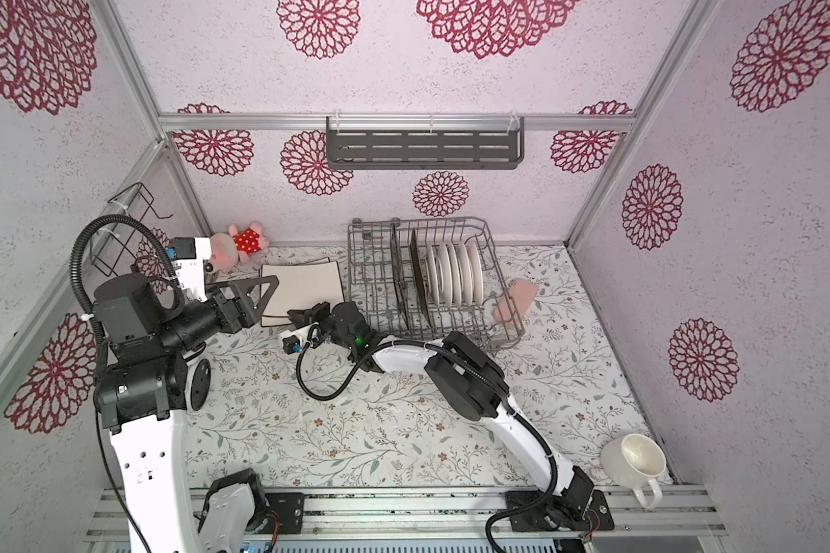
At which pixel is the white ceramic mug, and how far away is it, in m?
(636, 461), 0.803 m
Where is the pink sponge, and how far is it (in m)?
(521, 291), 1.096 m
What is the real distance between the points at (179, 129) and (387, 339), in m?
0.76
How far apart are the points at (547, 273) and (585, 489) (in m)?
0.66
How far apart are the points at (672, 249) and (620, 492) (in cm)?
55.1
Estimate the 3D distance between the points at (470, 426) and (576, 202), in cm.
76.7
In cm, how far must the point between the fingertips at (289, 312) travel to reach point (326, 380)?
19.1
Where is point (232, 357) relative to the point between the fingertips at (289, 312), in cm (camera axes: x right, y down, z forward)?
-15.6, 11.8, 3.8
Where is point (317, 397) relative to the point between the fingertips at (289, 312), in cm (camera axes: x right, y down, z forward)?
9.0, 17.3, -12.2
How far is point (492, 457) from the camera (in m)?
0.82
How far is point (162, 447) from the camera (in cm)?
39.6
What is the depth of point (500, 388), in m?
0.64
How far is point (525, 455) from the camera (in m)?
0.64
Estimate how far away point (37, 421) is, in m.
0.63
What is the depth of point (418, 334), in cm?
102.0
